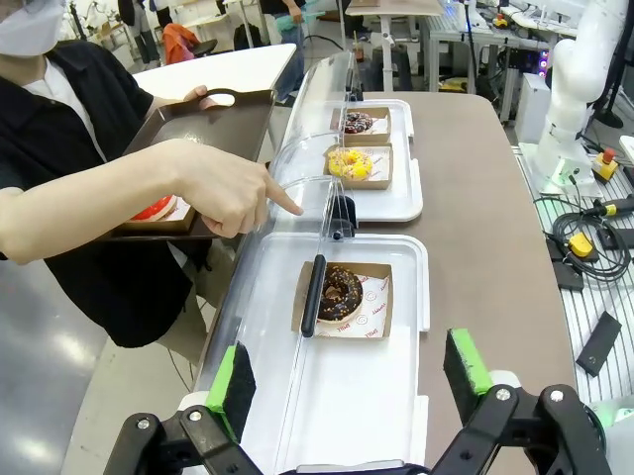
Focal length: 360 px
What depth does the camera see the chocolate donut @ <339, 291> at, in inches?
21.7in
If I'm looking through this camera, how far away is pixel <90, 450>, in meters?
1.210m
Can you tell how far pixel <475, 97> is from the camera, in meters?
0.945m
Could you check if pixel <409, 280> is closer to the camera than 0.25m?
no
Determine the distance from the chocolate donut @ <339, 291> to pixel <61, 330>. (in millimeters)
1930mm
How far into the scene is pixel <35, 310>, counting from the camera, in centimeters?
178.7cm
